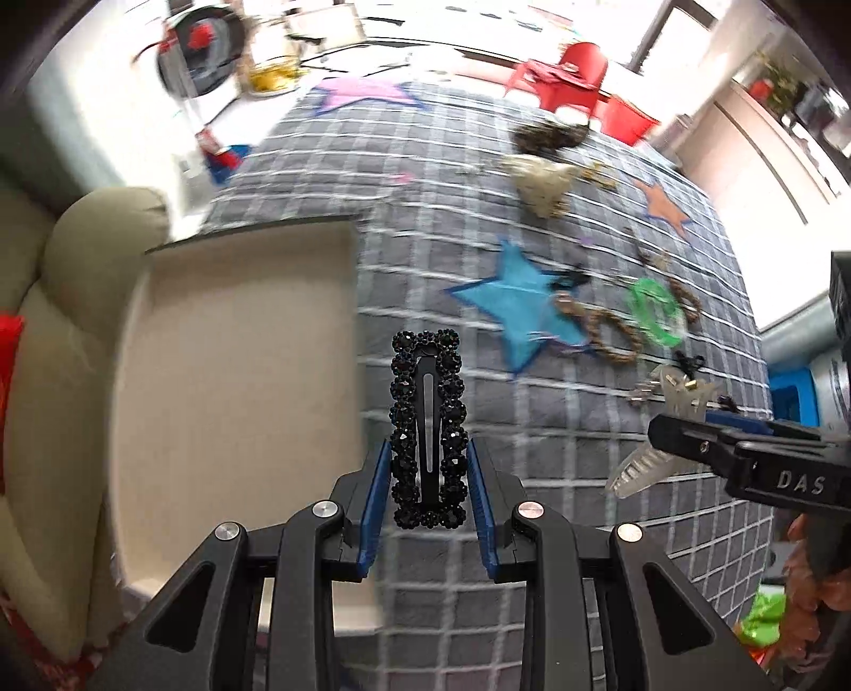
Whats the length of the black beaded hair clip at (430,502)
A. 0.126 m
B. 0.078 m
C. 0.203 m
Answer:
B.
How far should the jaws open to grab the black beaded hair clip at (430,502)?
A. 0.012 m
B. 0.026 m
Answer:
B.
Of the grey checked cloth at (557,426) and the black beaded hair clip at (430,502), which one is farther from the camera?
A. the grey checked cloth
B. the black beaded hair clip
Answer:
A.
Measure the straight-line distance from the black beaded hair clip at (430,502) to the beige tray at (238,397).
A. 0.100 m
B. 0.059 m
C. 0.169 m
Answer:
C.
